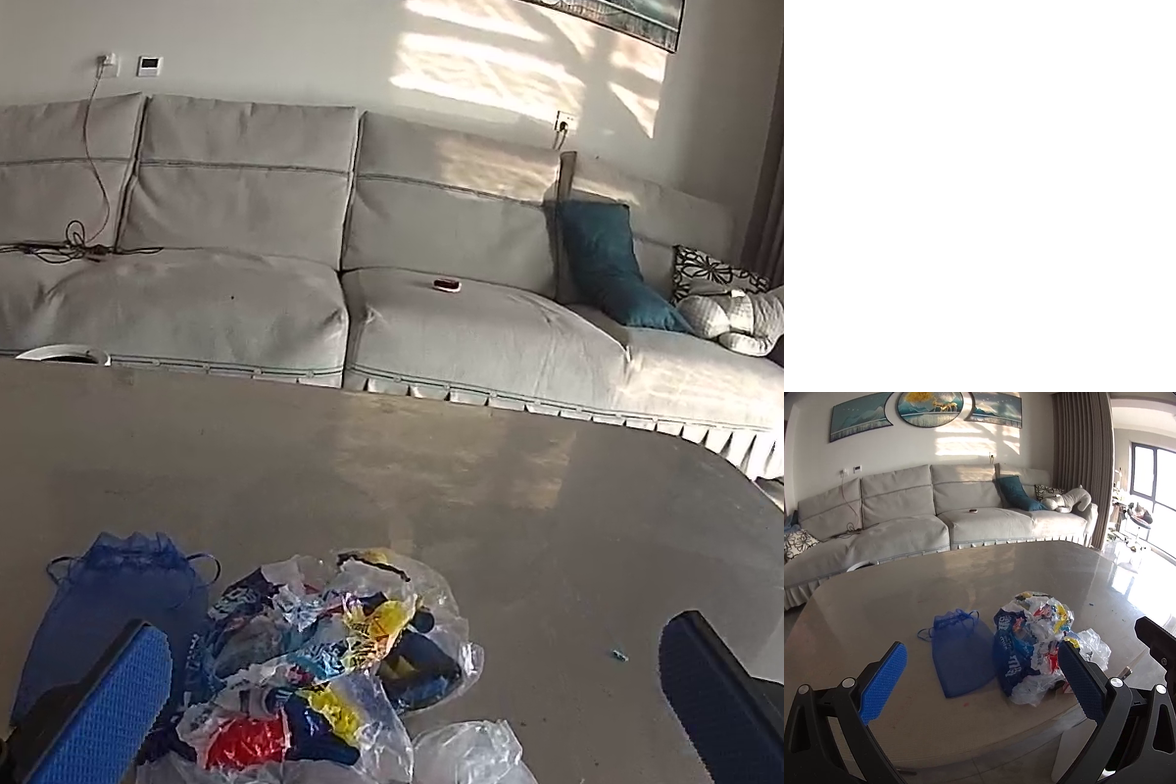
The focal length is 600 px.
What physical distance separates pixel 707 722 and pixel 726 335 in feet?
6.382

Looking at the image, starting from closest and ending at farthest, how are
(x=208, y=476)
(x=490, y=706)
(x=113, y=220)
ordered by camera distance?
(x=490, y=706) → (x=208, y=476) → (x=113, y=220)

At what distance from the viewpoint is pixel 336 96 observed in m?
2.021

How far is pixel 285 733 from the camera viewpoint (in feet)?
0.745

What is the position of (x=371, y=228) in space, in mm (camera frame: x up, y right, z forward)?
(531, -67, 1914)

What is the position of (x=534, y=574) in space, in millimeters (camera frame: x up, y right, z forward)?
(-156, 123, 494)

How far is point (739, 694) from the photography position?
77 mm

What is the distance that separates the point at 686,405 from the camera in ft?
5.124

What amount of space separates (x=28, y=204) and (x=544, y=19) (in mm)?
1983

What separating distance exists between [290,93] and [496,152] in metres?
0.769

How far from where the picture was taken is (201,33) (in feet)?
6.093

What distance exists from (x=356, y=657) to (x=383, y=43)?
7.292 feet

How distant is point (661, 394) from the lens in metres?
1.542

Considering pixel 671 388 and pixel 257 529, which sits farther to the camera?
pixel 671 388

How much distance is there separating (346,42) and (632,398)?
159.5 centimetres

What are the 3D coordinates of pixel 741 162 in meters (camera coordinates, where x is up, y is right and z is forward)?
(1.090, 1.564, 2.272)

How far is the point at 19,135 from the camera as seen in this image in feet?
5.423

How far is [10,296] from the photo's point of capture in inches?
48.78

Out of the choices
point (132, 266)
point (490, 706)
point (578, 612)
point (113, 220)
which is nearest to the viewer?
point (490, 706)

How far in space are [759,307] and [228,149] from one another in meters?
1.827

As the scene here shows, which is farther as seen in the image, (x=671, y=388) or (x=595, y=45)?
(x=595, y=45)

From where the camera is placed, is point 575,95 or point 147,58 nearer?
point 147,58

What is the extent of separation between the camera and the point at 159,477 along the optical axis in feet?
1.787
